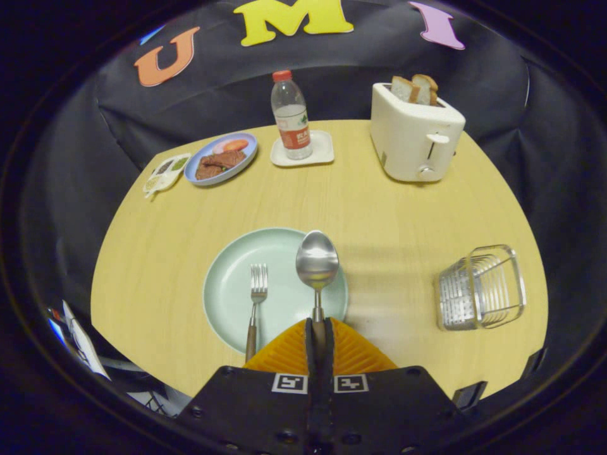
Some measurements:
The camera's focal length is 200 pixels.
- the fork at (257,297) depth value: 10 in
- the spot at (228,345) camera range: 8 in
- range the bottle at (291,113) to the fork at (257,297): 14 in
- d(the green plate at (229,278), the toaster at (413,136)): 15 in
- lens-to-toaster at (413,136) distance: 10 in
- direct distance the tabletop at (394,208)–the spot at (439,271): 6 in
- the green plate at (229,278) camera range: 11 in
- range the spot at (228,345) to the spot at (447,202): 18 in
